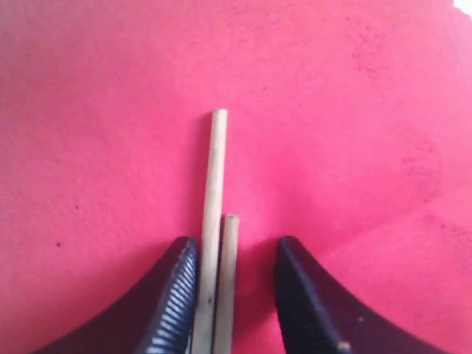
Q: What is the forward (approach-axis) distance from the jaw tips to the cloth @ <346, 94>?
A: 17mm
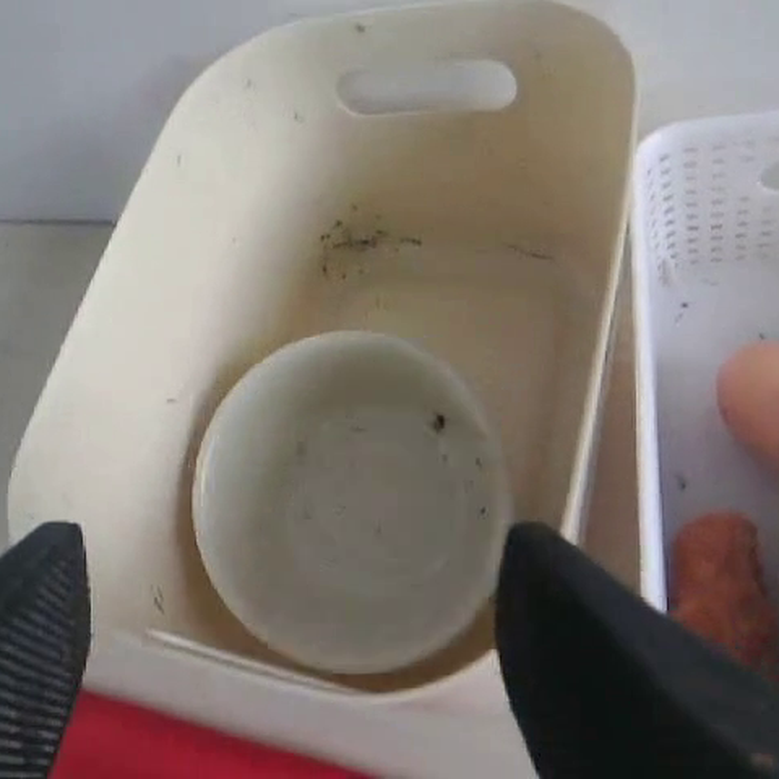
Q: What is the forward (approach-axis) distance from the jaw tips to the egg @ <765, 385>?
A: 171mm
